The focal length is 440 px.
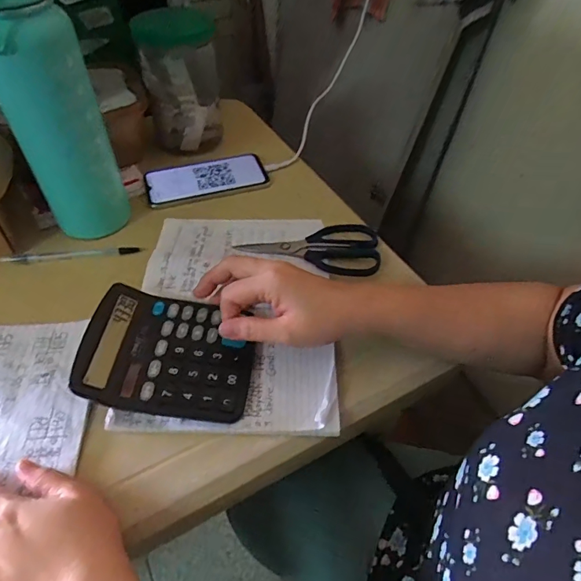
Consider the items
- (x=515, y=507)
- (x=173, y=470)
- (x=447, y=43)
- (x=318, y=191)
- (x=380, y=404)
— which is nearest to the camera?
(x=515, y=507)

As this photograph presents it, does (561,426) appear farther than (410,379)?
No

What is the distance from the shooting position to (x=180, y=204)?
568mm

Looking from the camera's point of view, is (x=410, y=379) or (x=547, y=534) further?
(x=410, y=379)

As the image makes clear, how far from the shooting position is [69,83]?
1.320 feet

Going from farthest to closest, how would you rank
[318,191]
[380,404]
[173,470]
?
[318,191] → [380,404] → [173,470]

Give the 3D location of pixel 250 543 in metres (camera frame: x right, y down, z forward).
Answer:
(-0.051, 0.328, 0.569)

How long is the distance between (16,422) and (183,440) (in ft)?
0.460

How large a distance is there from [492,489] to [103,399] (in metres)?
0.293

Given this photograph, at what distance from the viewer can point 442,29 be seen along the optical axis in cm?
81.7

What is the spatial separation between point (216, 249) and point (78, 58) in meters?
0.221

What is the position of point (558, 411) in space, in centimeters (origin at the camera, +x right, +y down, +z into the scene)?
(16.9, 7.6, 27.7)

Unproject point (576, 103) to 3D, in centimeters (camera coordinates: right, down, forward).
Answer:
(66.4, -43.4, 102.1)

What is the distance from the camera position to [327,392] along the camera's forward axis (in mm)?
383

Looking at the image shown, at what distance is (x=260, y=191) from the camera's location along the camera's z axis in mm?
585

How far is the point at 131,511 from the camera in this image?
0.331 meters

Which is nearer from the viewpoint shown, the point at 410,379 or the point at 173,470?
the point at 173,470

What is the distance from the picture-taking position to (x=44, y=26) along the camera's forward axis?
0.370 m

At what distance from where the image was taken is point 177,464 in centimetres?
35.8

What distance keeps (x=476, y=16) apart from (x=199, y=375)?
30.96 inches

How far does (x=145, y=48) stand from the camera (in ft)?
1.755

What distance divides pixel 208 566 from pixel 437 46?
1137 millimetres

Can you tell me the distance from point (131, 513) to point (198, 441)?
7.0cm
